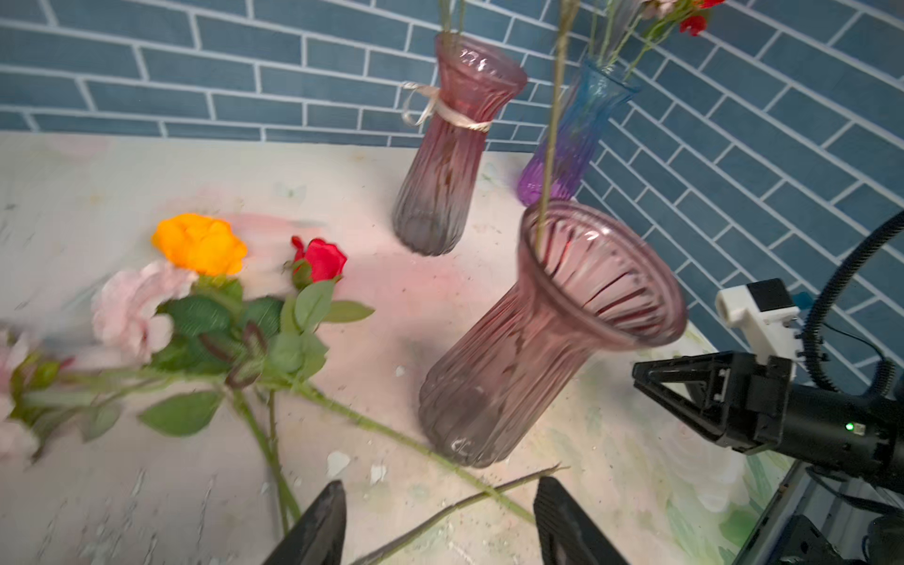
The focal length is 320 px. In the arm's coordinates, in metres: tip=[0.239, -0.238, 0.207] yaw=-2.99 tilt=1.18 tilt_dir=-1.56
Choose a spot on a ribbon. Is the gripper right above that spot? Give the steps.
Ribbon: at (456, 118)
Going straight down, the gripper lands at: (350, 552)
Error right in the picture ≈ 0.031 m
Error up in the picture ≈ 0.333 m
Picture right, in the arm's axes = (cos(yaw), sin(yaw)) = (cos(-2.99), sin(-2.99)) = (-0.989, -0.151)
Picture up, in the arm's axes = (-sin(yaw), cos(yaw)) = (0.151, -0.989)
Move = error right × picture right + error up × picture up = 0.031 × (-0.989, -0.151) + 0.333 × (0.151, -0.989) = (0.020, -0.334) m
Target = tip + move = (0.239, -0.238) + (0.020, -0.334) = (0.259, -0.572) m
Length of the move = √(0.020² + (-0.334)²) = 0.335 m
Lined up (within 0.02 m)? 0.335 ≥ 0.02, so no
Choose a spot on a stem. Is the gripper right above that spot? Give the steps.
Stem: at (409, 536)
Going straight down, the gripper lands at: (350, 552)
Error right in the picture ≈ 0.045 m
Error up in the picture ≈ 0.011 m
Picture right, in the arm's axes = (cos(yaw), sin(yaw)) = (cos(-2.99), sin(-2.99)) = (-0.989, -0.151)
Picture up, in the arm's axes = (-sin(yaw), cos(yaw)) = (0.151, -0.989)
Move = error right × picture right + error up × picture up = 0.045 × (-0.989, -0.151) + 0.011 × (0.151, -0.989) = (-0.043, -0.018) m
Target = tip + move = (0.239, -0.238) + (-0.043, -0.018) = (0.196, -0.256) m
Length of the move = √((-0.043)² + (-0.018)²) = 0.047 m
Lined up (within 0.02 m)? 0.047 ≥ 0.02, so no
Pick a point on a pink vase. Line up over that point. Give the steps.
Pink vase: at (516, 358)
Going straight down, the gripper lands at: (350, 552)
Error right in the picture ≈ 0.071 m
Error up in the picture ≈ 0.085 m
Picture right, in the arm's axes = (cos(yaw), sin(yaw)) = (cos(-2.99), sin(-2.99)) = (-0.989, -0.151)
Picture up, in the arm's axes = (-sin(yaw), cos(yaw)) = (0.151, -0.989)
Move = error right × picture right + error up × picture up = 0.071 × (-0.989, -0.151) + 0.085 × (0.151, -0.989) = (-0.057, -0.095) m
Target = tip + move = (0.239, -0.238) + (-0.057, -0.095) = (0.182, -0.333) m
Length of the move = √((-0.057)² + (-0.095)²) = 0.111 m
Lined up before moving (within 0.02 m)? 0.111 ≥ 0.02, so no
